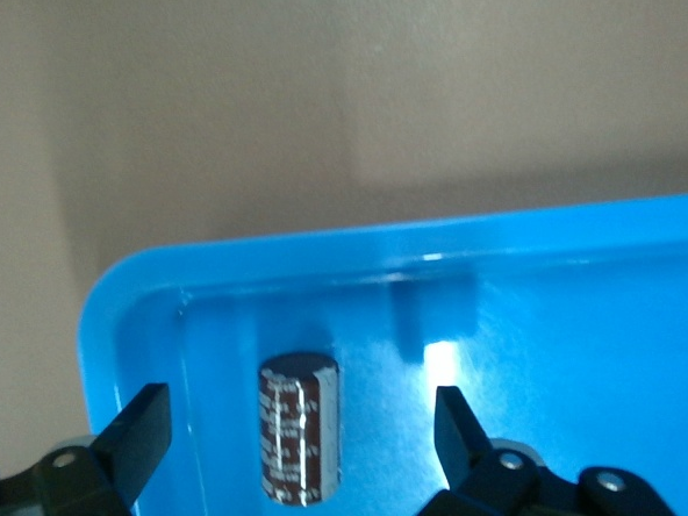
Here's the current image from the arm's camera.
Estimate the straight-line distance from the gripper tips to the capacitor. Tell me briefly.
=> Around 1.1 centimeters to the capacitor.
